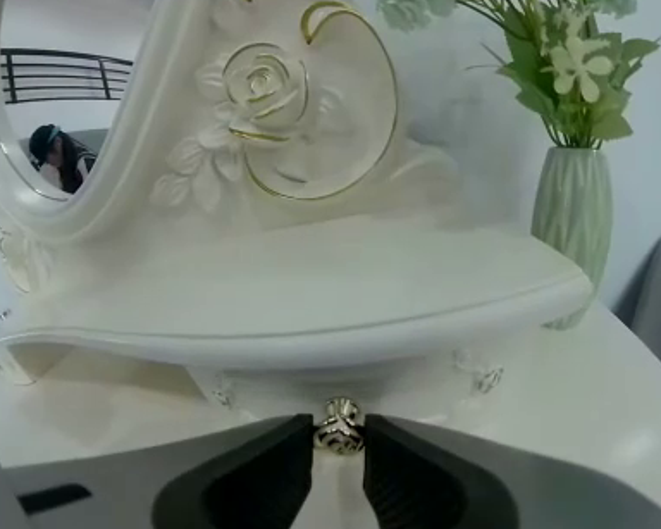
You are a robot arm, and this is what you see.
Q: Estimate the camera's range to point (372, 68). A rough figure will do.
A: approx. 14 centimeters
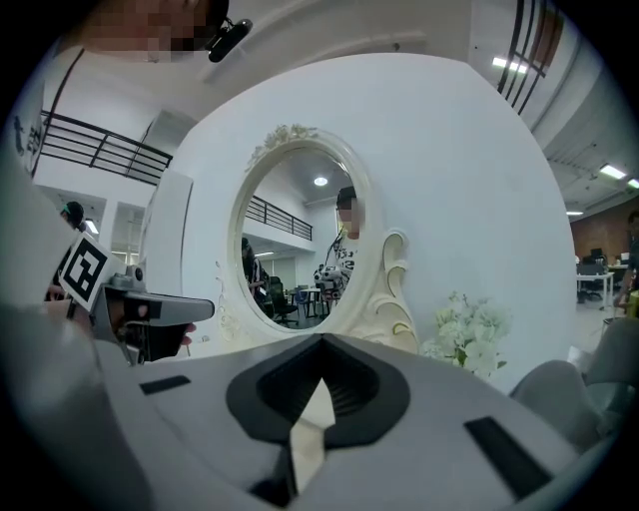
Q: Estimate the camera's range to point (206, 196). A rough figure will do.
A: approx. 68 centimeters
